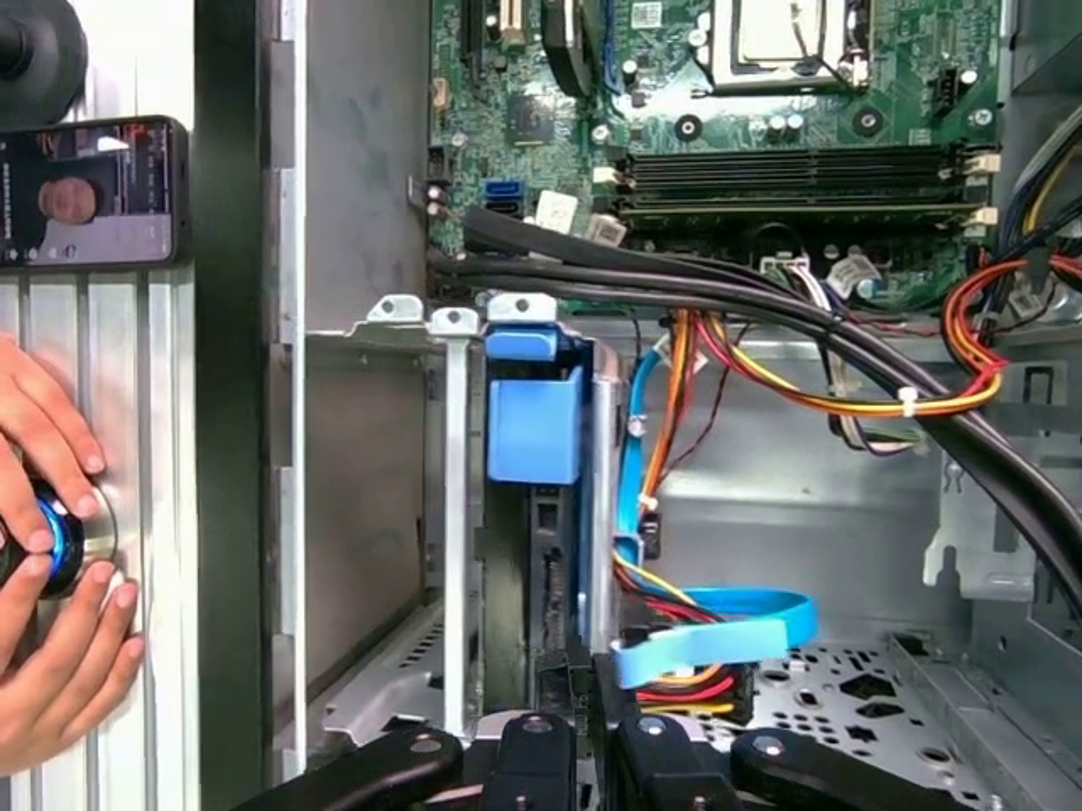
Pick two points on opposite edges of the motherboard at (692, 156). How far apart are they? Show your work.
Actual size ~ 23.4 cm
Edges: (430, 156), (996, 156)
Size in the image = 996 - 430 = 566 px
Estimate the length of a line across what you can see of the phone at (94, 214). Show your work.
Actual size ~ 7.8 cm
Edges: (91, 122), (96, 267)
Size in the image = sqrt((96 - 91)**2 + (267 - 122)**2) = 145 px
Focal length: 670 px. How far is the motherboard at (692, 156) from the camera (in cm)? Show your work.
Distance = focal length * actual size / size in the image = 670 * 23.4 / 566 = 27.7 cm
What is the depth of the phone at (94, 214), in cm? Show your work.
Distance = focal length * actual size / size in the image = 670 * 7.8 / 145 = 36.0 cm
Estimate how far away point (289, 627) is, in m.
0.17
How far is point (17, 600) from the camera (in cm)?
33.6
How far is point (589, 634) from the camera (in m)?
0.18
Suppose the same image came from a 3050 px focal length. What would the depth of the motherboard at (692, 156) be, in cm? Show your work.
Distance = focal length * actual size / size in the image = 3050 * 23.4 / 566 = 126.1 cm
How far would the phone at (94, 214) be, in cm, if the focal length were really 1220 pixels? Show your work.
Distance = focal length * actual size / size in the image = 1220 * 7.8 / 145 = 65.6 cm
